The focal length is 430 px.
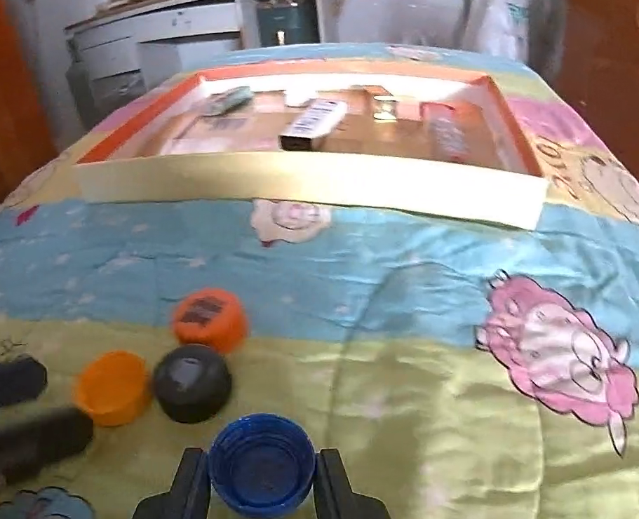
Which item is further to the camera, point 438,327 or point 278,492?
point 438,327

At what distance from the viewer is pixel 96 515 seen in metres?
0.114

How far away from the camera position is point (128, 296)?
0.662ft

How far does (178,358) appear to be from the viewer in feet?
0.500

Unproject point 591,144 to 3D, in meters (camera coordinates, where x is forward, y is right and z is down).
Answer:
(0.349, 0.262, -0.124)

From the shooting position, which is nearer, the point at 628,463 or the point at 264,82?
the point at 628,463

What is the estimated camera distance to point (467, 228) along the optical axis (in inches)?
8.85

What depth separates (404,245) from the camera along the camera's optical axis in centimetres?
21.6

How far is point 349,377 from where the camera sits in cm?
15.6

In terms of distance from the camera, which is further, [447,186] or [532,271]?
[447,186]

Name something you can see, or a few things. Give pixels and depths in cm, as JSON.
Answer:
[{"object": "shallow cardboard tray", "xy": [315, 189], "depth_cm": 24.5}, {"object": "blue bottle cap", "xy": [263, 474], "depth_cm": 10.9}, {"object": "cartoon-print quilt", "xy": [449, 430], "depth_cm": 13.4}]

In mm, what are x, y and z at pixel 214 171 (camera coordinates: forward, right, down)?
(251, -60, -54)

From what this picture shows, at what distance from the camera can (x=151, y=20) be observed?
62.59 inches

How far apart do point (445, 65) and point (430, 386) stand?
527 millimetres

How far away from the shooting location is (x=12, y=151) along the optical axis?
1.081 ft

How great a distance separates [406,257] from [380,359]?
0.212ft

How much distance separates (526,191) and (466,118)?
6.42 inches

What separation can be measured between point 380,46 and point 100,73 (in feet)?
5.681
